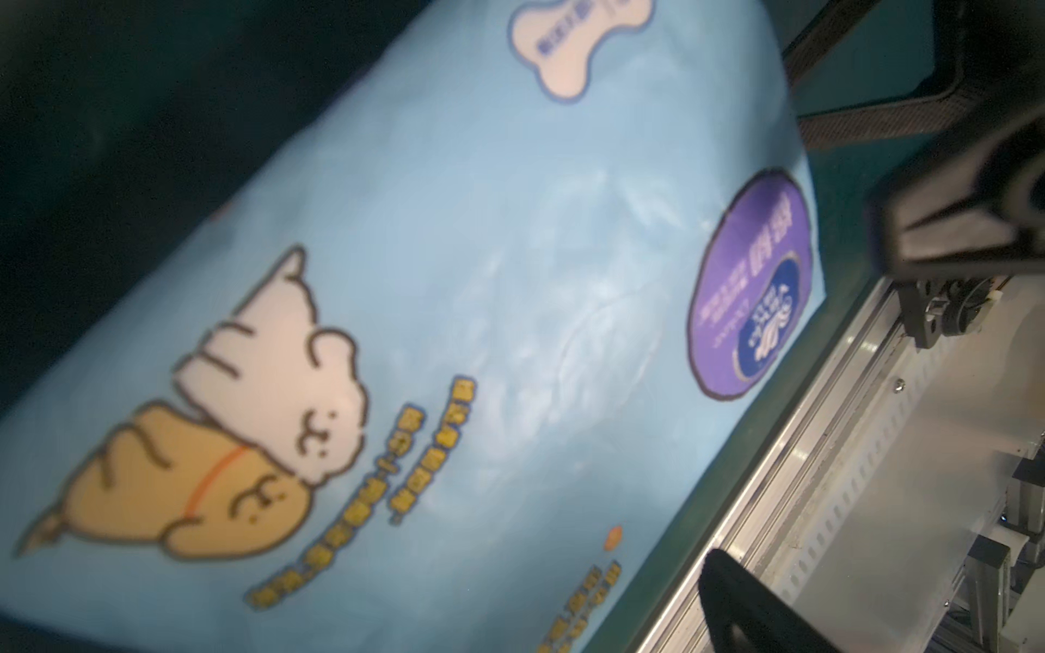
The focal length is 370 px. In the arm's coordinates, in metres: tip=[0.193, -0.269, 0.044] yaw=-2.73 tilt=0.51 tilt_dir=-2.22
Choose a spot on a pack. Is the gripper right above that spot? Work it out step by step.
Pack: at (452, 283)
Going straight down, the gripper lands at: (474, 482)
Gap right in the picture ≈ -0.022 m
Gap up in the picture ≈ 0.067 m
Picture right, in the arm's axes = (cos(yaw), sin(yaw)) = (cos(-2.73), sin(-2.73)) = (-0.916, -0.400)
Picture up, in the arm's axes = (-sin(yaw), cos(yaw)) = (0.400, -0.916)
Move = gap right · picture right + gap up · picture up = -0.022 · (-0.916, -0.400) + 0.067 · (0.400, -0.916) = (0.047, -0.053) m
Goal = tip + move = (0.193, -0.269) + (0.047, -0.053) = (0.240, -0.322) m
Distance to move = √(0.047² + (-0.053)²) = 0.071 m
Lined up (within 0.02 m)? 0.071 ≥ 0.02, so no
